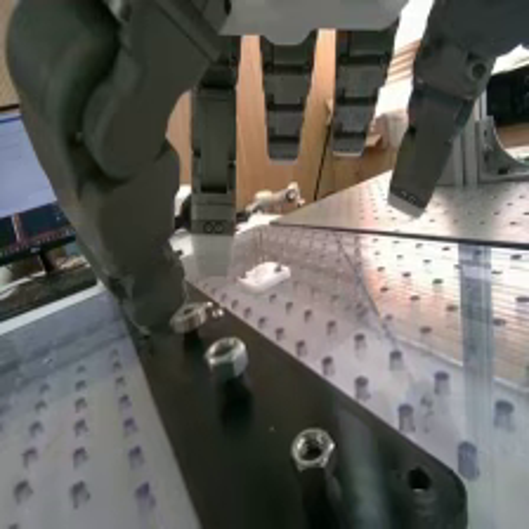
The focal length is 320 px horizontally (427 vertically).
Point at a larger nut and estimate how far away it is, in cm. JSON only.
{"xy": [227, 360], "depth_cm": 14.8}
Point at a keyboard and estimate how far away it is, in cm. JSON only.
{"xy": [36, 294], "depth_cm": 81.2}
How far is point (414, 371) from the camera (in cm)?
14.9
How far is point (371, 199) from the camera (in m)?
0.497
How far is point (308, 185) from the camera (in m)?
3.269
